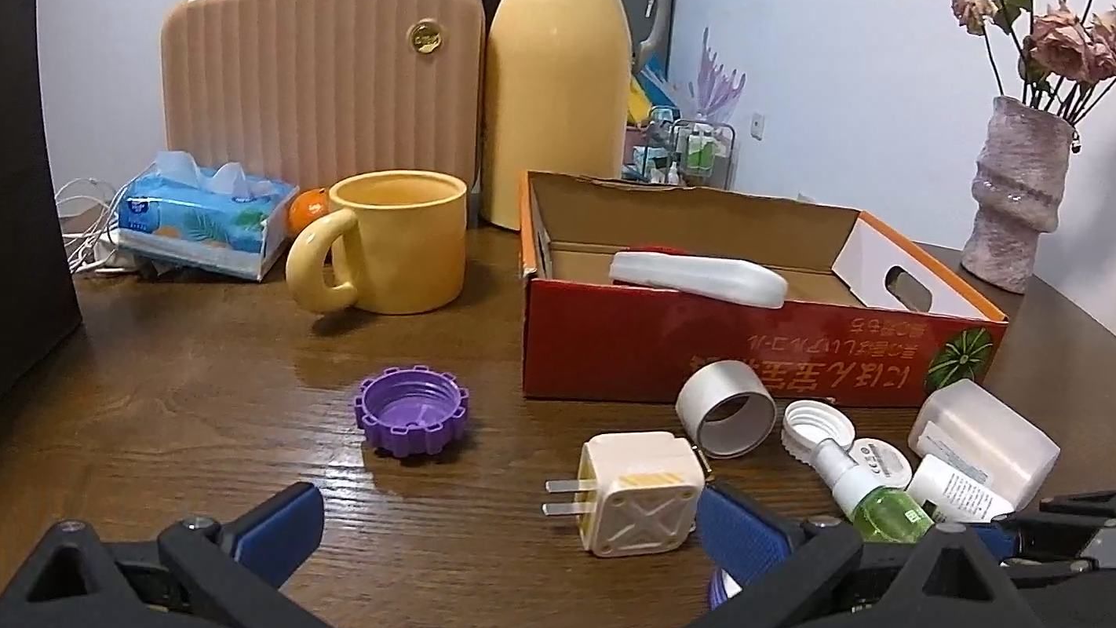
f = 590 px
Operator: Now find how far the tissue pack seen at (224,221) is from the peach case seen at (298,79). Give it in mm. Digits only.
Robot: 154
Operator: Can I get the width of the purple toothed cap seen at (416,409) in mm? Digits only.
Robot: 52
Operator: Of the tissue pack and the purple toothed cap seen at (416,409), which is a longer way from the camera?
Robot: tissue pack
